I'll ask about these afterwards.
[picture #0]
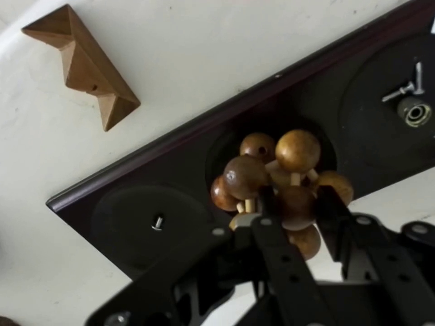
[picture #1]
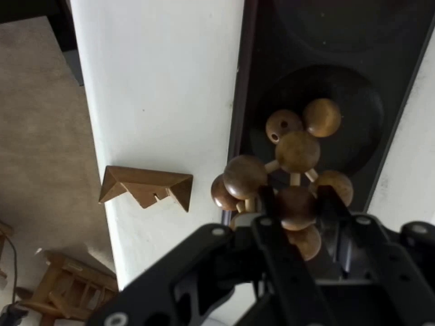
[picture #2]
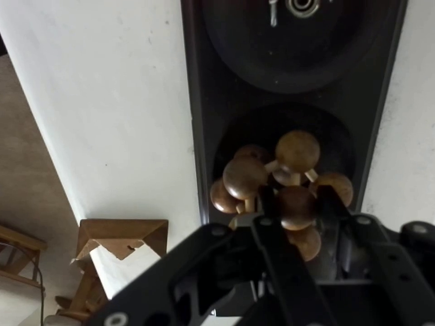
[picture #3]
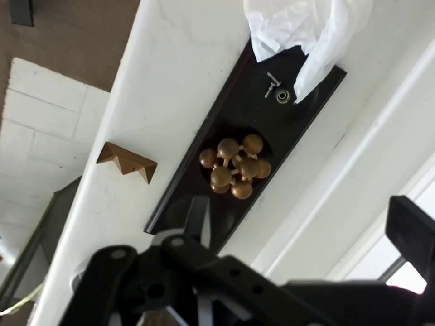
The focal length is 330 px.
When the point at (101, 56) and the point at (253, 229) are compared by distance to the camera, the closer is the point at (253, 229).
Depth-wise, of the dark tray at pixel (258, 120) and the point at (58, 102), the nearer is the dark tray at pixel (258, 120).
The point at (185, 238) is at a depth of 118 mm.
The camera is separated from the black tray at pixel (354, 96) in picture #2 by 183 mm.
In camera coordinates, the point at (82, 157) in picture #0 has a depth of 229 mm.
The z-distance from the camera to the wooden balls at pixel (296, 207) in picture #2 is 163 mm.
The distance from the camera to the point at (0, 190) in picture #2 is 1667 mm.
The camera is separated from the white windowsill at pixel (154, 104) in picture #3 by 368 mm.
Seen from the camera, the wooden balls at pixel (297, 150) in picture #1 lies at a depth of 169 mm.
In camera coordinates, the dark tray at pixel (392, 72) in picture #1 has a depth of 200 mm.
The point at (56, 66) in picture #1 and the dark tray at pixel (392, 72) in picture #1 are 1409 mm apart.
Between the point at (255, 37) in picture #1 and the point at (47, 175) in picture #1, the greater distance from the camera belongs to the point at (47, 175) in picture #1.
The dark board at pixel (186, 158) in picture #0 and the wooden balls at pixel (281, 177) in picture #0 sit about 68 mm from each other.
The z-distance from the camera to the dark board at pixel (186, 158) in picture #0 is 217 mm.
